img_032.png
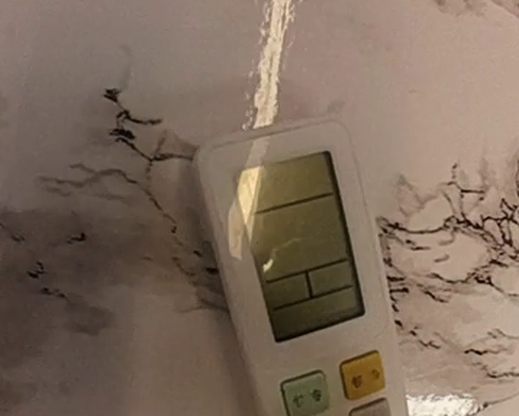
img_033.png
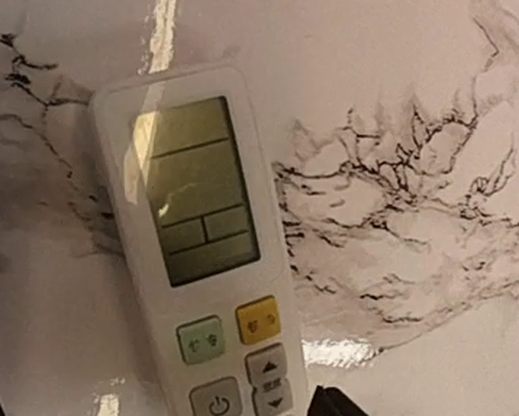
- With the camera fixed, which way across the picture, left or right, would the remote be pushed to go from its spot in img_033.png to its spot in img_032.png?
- right
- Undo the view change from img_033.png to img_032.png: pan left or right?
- right
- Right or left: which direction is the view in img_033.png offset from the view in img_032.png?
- right
